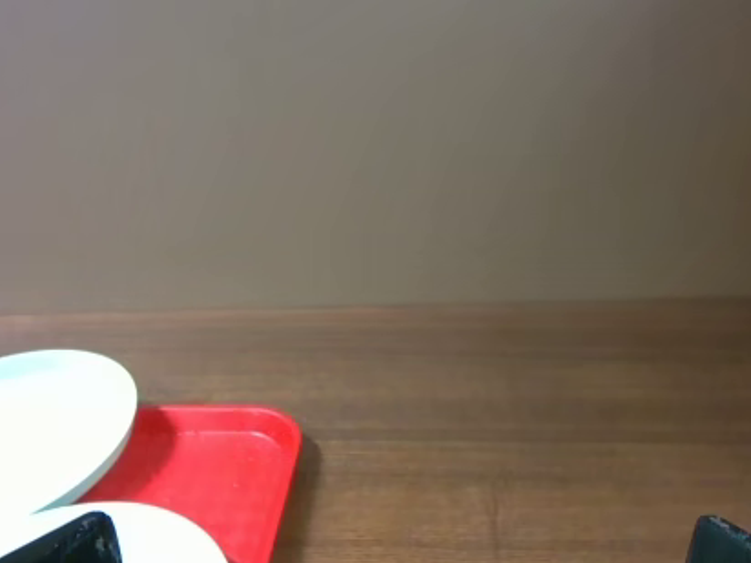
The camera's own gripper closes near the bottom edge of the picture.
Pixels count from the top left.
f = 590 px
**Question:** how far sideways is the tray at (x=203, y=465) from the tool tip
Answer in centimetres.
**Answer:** From here, 13.5 centimeters to the left.

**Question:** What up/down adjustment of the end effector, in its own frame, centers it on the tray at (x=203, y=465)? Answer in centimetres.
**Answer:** Go 17.8 centimeters down.

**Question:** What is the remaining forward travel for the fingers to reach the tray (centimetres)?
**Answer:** 24.7 centimeters along the approach axis.

